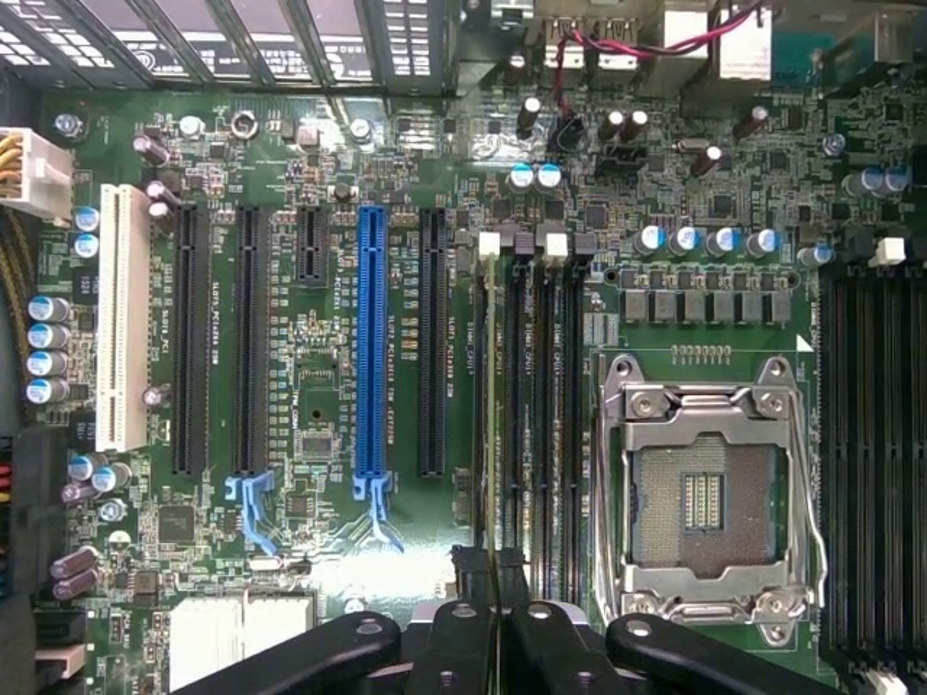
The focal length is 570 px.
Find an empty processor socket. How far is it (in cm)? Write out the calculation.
Pixel: (703, 500)
Edges: (708, 619), (712, 383)
Size in the image = sqrt((712 - 708)**2 + (619 - 383)**2) = 236 px
Physical size ~ 8.2 cm
Depth = focal length * physical size / size in the image = 570 * 8.2 / 236 = 19.8 cm
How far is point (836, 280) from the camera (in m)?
0.202
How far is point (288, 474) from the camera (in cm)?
19.6
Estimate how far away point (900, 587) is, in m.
0.201
